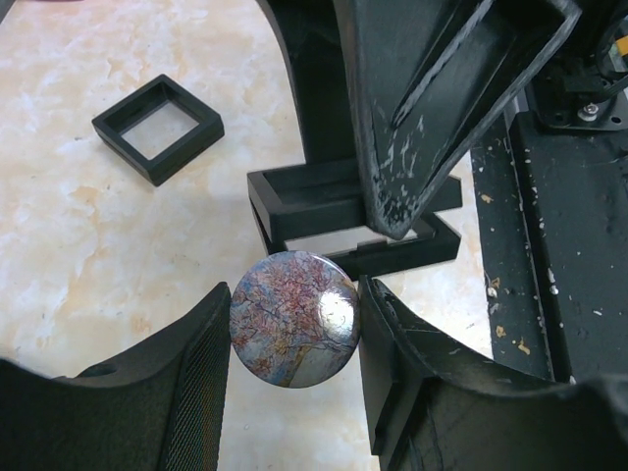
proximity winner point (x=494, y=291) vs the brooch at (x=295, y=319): brooch at (x=295, y=319)
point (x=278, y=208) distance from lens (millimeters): 144
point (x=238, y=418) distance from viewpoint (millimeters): 226
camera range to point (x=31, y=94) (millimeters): 352
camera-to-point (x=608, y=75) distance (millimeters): 339
